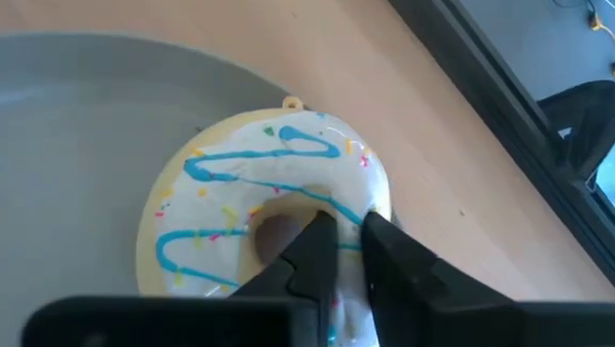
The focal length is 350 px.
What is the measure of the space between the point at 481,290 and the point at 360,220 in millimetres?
45

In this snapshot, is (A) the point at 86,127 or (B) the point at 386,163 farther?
(B) the point at 386,163

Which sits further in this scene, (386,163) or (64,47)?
(386,163)

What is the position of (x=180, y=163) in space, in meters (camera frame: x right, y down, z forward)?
(-0.037, -0.003, 0.103)

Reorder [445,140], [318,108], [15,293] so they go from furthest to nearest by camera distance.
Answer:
[445,140] > [318,108] > [15,293]

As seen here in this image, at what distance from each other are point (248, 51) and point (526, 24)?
2.20 meters

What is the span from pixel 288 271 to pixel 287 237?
0.143 feet

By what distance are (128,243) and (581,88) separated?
0.905 feet

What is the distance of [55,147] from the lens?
109 mm

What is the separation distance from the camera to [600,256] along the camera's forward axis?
0.21 meters

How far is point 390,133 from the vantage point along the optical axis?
16.9cm

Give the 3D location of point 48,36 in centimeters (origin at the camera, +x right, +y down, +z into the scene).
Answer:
(-7.6, -4.0, 10.4)

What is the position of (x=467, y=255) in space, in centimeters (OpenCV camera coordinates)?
(8.1, 4.1, 17.2)

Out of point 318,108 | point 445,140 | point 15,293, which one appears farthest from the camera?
point 445,140

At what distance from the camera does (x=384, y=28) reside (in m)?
0.18

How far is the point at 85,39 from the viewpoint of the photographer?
0.11 metres

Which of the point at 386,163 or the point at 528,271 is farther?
the point at 528,271

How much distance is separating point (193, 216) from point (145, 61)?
0.191 ft

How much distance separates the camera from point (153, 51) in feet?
0.39

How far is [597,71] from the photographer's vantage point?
2.08 m

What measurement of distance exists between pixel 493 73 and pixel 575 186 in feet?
0.27

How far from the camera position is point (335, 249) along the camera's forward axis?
90 mm

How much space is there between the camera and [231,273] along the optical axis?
0.10 meters
